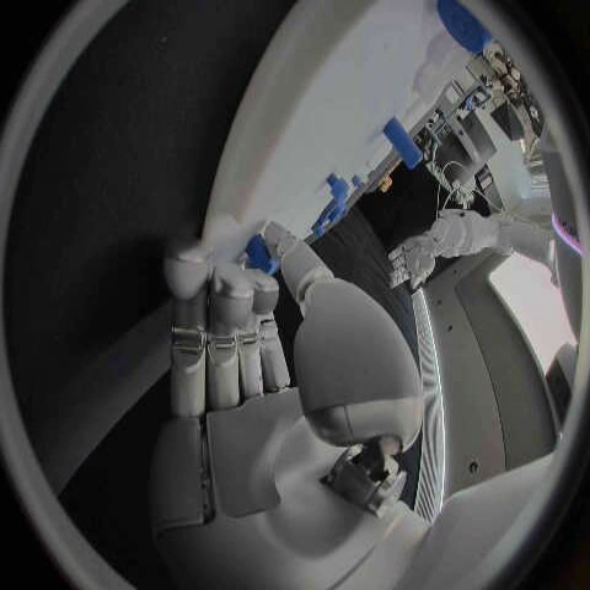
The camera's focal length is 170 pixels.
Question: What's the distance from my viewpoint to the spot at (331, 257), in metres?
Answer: 1.313 m

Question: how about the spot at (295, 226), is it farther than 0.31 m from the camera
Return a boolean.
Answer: false

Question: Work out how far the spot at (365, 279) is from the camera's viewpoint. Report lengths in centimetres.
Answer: 158.0 cm

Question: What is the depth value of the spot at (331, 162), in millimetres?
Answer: 91 mm

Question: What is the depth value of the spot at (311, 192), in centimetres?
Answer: 10.7 cm

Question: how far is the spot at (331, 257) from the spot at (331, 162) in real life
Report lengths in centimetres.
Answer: 127.2 cm

